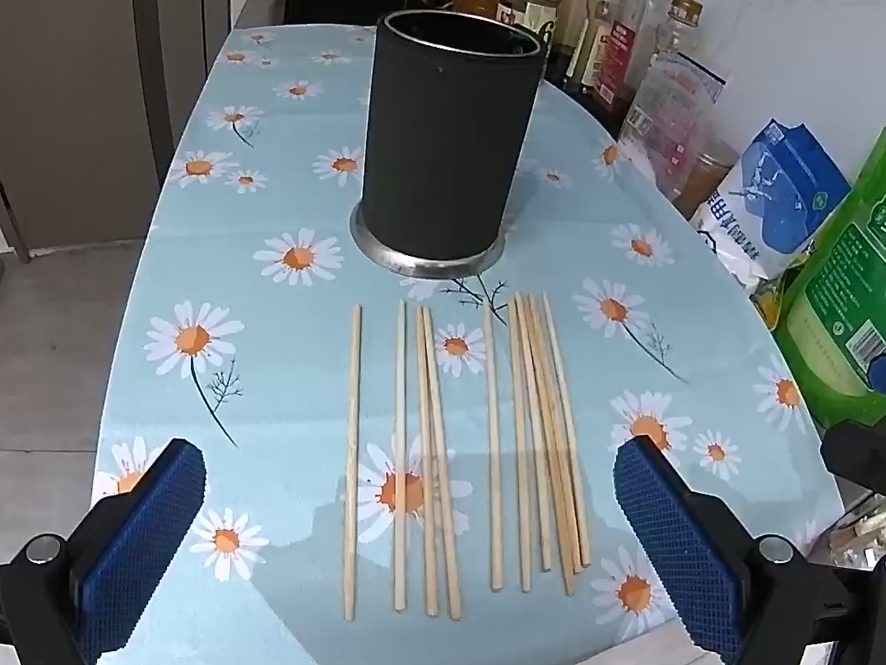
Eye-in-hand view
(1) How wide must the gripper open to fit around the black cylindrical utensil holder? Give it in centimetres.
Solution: 10.0 cm
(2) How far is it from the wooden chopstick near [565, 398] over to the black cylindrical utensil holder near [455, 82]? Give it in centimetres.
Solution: 19.7 cm
